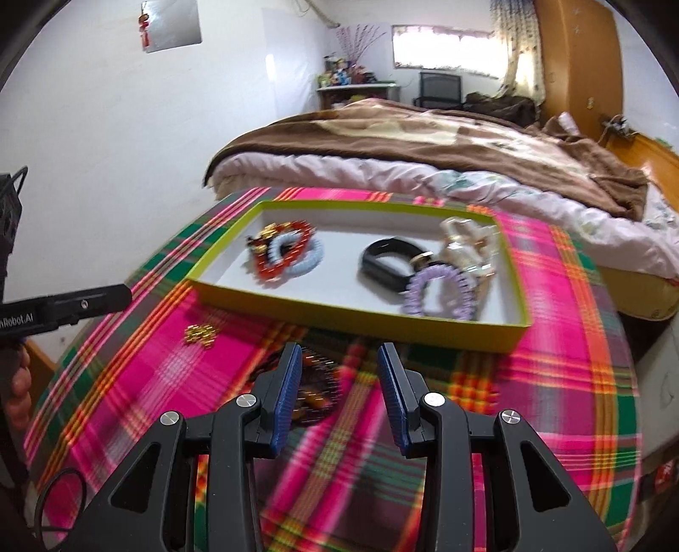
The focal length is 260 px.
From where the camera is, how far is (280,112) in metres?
1.75

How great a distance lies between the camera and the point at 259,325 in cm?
20.6

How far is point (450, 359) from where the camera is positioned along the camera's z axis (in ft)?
0.55

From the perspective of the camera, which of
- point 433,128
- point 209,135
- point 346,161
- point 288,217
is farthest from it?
point 209,135

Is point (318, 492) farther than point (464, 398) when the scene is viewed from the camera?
No

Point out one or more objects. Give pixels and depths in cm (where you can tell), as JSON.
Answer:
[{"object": "brown blanket", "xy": [425, 136], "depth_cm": 81.8}, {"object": "plaid-covered table", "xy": [552, 404]}, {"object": "red bead bracelet", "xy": [280, 266]}, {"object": "cream hair clip", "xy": [465, 251], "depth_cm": 19.0}, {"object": "yellow-green tray", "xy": [361, 319], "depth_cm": 17.1}, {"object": "lilac coil tie", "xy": [437, 293]}]

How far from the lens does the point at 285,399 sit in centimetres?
8.1

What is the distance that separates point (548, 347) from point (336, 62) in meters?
3.06

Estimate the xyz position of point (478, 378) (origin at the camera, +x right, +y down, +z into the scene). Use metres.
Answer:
(0.095, 0.064, 0.151)

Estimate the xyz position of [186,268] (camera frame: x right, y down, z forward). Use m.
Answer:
(-0.183, -0.020, 0.279)

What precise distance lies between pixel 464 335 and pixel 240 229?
25.1cm

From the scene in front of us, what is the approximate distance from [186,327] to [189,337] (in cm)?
1.8

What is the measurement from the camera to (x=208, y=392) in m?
0.16

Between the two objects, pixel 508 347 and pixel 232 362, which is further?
pixel 232 362

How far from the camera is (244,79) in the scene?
1.31m

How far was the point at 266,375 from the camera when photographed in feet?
0.29

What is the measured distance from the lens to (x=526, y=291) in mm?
201

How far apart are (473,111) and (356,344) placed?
249.4cm
